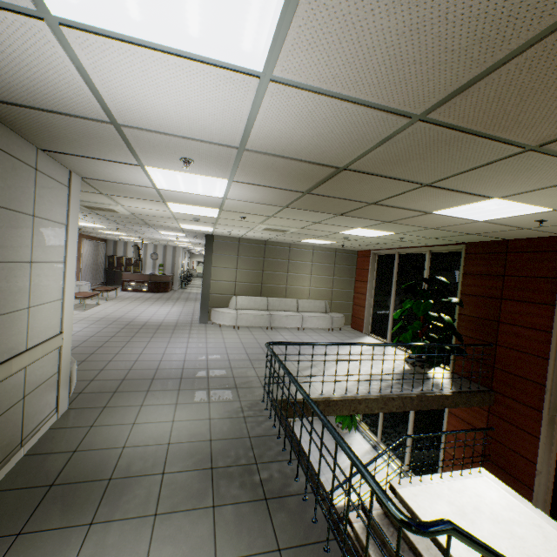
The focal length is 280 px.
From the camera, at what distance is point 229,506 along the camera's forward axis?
262 centimetres

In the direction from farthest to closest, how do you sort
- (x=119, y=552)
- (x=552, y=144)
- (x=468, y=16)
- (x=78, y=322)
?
(x=78, y=322), (x=119, y=552), (x=552, y=144), (x=468, y=16)

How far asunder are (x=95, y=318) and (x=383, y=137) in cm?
1075

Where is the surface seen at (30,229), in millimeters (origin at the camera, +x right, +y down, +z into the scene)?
(-2577, -510, 2889)

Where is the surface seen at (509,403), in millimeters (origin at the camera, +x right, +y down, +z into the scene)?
(4748, 2566, 5723)

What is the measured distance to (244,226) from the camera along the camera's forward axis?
7.43 m

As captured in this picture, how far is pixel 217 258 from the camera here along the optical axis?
10.3 meters

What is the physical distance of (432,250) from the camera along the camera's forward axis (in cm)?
812

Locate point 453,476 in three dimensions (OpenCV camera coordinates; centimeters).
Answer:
(366, 413, 580)

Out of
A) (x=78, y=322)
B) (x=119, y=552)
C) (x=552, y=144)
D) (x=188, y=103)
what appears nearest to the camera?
(x=188, y=103)

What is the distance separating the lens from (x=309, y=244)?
10.7 metres

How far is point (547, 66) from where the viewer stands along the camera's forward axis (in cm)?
128

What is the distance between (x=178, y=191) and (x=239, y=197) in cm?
93

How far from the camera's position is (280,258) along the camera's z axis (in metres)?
10.9

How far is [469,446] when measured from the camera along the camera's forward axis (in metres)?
6.47

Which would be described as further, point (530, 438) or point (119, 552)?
point (530, 438)

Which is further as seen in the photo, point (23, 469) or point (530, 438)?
point (530, 438)

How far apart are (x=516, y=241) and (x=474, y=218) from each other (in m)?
2.39

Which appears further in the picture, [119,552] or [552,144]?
[119,552]

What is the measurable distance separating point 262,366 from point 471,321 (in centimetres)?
508

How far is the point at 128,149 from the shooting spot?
106 inches

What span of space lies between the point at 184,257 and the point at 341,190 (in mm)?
25465

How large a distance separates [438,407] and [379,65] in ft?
20.5
